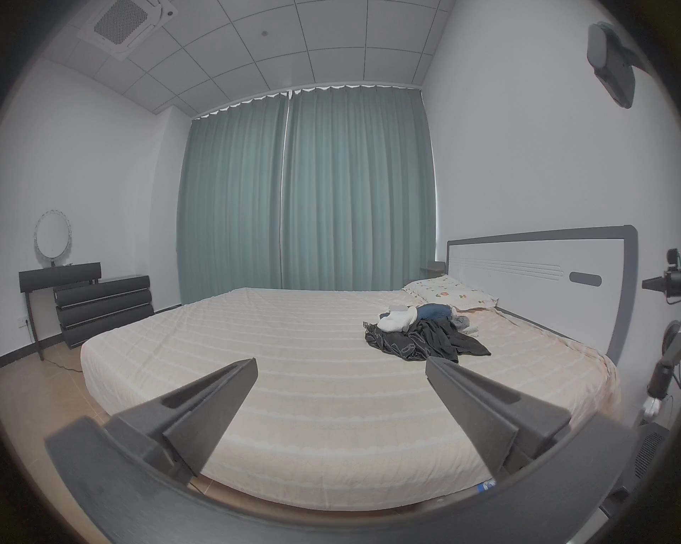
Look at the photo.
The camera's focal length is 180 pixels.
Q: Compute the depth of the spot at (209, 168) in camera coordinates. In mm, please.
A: roughly 1917 mm
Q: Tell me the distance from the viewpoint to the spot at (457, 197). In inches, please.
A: roughly 53.9 in
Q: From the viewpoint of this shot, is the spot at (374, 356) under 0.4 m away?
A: no
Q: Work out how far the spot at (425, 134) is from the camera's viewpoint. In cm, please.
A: roughly 172.8 cm
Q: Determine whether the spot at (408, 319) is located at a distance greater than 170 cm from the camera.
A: no
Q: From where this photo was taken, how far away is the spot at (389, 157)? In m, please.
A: roughly 1.798 m
